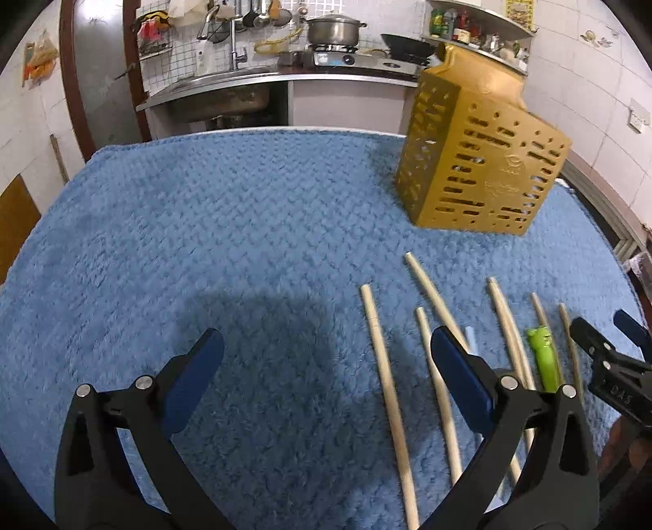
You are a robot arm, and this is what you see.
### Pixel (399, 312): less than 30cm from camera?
Yes

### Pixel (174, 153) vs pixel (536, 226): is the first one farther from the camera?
Yes

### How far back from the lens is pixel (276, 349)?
It's 13.7cm away.

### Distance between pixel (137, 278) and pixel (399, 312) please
Looks like 19.8cm.

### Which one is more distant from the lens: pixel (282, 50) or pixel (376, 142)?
Pixel (282, 50) is farther.

